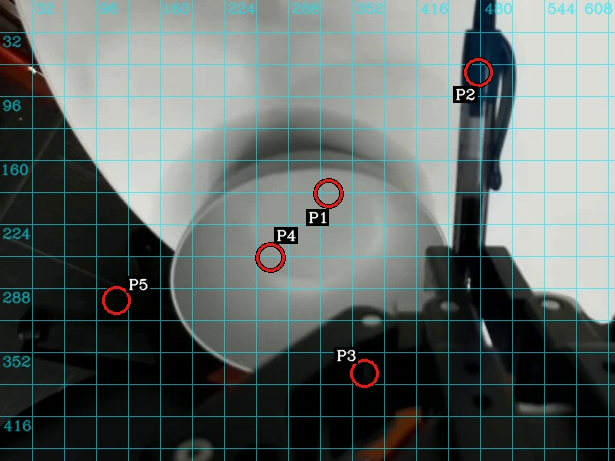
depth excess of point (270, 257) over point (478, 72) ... 10.3 inches
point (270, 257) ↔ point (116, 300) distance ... 43.8 inches
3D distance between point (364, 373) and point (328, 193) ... 10.9 inches
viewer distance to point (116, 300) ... 55.9 inches
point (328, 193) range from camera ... 15.2 inches
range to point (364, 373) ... 4.5 inches
